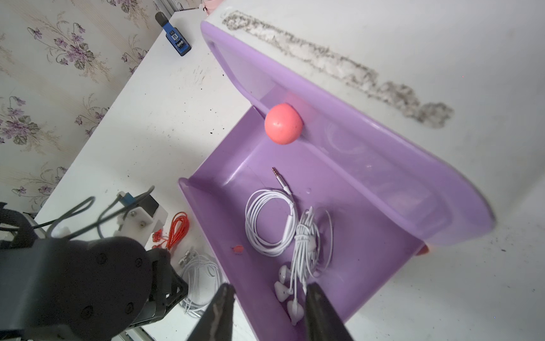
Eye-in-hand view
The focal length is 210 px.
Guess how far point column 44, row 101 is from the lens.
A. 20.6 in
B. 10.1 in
A
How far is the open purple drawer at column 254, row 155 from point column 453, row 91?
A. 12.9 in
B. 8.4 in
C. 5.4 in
B
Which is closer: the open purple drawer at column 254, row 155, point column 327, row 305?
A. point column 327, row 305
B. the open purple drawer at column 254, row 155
A
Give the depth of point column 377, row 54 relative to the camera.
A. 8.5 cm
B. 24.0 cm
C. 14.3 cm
A
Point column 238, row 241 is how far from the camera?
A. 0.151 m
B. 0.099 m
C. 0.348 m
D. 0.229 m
D
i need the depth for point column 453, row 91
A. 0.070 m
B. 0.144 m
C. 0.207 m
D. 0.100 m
A
